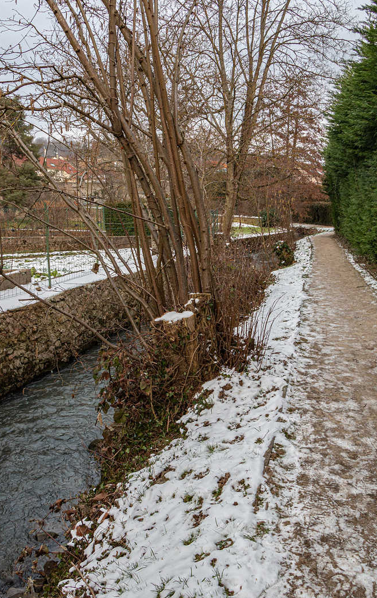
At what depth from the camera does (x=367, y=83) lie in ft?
29.0

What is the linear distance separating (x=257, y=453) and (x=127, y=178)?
3.00 meters

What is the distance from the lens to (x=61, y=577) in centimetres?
277

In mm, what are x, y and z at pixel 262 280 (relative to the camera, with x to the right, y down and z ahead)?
(1651, -417, 8818)

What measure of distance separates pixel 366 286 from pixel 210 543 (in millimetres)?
7292

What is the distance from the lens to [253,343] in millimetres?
4631

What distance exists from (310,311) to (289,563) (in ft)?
16.2

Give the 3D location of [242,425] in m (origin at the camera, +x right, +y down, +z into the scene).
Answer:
(0.48, 1.11, 3.52)

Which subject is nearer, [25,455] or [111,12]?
[111,12]

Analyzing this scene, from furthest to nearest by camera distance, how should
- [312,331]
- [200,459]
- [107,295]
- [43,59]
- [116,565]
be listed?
[107,295] > [312,331] > [43,59] > [200,459] > [116,565]

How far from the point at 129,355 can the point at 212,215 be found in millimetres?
8021

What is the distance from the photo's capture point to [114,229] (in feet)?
34.0

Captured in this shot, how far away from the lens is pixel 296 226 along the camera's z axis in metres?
29.2

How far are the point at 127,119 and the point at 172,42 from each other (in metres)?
2.10

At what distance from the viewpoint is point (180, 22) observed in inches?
212

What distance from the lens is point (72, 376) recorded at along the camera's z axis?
21.4ft

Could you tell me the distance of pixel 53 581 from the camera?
282cm

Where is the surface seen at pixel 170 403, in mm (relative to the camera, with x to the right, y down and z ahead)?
(-180, 1052, 4003)

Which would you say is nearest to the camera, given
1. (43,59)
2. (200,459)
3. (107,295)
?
(200,459)

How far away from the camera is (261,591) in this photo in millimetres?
1932

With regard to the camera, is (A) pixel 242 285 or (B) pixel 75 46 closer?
(B) pixel 75 46

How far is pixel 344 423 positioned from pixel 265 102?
9660 millimetres

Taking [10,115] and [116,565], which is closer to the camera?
[116,565]
